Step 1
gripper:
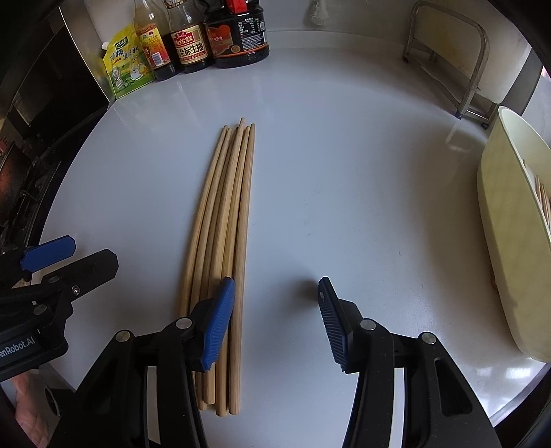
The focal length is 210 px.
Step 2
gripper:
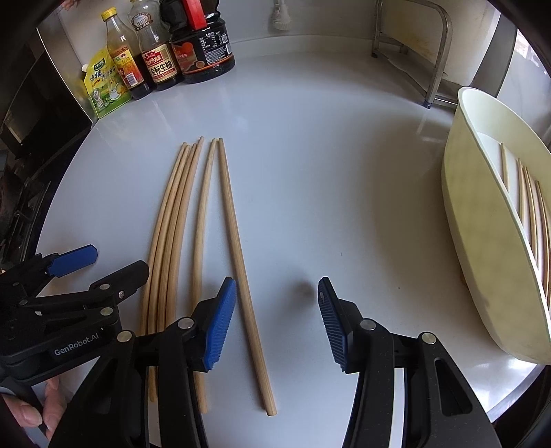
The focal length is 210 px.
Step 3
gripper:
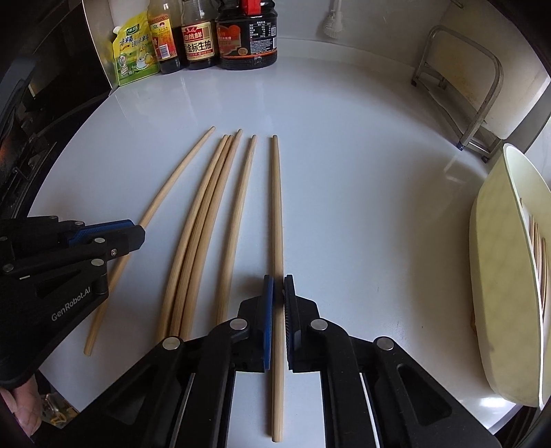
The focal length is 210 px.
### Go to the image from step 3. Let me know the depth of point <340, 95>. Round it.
~0.23 meters

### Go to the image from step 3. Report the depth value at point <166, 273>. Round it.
~0.13 meters

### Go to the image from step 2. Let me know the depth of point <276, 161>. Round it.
~0.18 meters

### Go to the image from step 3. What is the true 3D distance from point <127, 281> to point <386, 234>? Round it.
~0.20 meters

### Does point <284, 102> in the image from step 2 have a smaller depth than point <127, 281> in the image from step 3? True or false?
false

